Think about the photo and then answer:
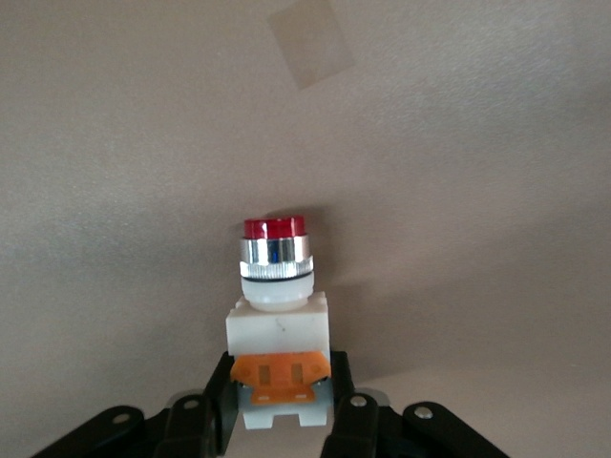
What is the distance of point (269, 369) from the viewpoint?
0.477ft

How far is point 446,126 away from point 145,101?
0.422 ft

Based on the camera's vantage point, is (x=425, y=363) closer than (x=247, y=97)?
No

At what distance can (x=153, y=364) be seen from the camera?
0.597 feet

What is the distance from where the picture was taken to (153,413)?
0.616ft

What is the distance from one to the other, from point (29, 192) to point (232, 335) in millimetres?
115

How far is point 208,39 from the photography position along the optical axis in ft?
0.50

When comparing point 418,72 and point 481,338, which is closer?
point 418,72

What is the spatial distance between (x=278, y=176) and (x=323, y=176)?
2.0cm

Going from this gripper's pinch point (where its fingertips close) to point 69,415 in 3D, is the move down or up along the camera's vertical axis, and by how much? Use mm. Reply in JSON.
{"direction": "down", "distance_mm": 32}

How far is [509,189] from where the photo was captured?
0.16m

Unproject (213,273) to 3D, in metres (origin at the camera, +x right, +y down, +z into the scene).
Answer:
(-0.044, 0.019, 0.172)

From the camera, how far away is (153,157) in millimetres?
162

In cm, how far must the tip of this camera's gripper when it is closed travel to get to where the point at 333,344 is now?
2.7

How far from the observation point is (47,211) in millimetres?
169

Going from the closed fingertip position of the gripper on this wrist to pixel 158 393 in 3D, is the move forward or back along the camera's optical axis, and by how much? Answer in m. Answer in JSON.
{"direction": "forward", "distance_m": 0.021}

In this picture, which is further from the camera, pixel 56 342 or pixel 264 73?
pixel 56 342

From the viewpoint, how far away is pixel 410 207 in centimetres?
16.3

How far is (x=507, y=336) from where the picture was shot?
0.567 ft

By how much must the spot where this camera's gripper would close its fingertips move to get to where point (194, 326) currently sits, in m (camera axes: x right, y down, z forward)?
(-0.045, -0.017, 0.013)

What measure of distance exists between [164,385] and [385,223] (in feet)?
0.44

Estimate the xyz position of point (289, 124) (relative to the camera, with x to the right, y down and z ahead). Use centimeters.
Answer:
(-0.8, -4.6, 15.8)

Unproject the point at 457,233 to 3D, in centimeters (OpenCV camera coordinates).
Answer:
(6.6, 0.0, 16.4)

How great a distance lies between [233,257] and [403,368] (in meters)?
0.10

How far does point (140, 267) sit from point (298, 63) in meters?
0.12
